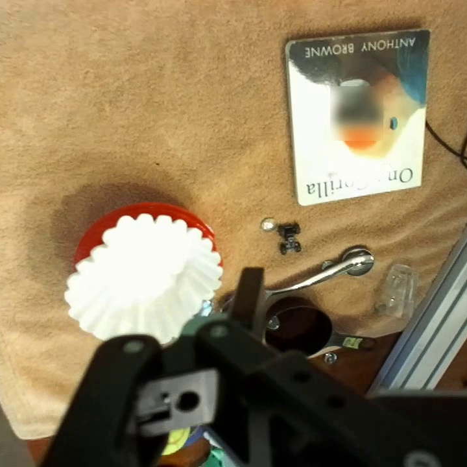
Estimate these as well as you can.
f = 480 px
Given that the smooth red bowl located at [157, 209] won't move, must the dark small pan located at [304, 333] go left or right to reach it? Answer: left
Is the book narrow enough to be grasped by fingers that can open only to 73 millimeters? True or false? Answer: false
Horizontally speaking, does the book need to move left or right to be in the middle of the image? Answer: left
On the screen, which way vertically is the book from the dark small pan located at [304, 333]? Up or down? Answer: up
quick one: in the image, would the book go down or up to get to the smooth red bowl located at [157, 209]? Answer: down
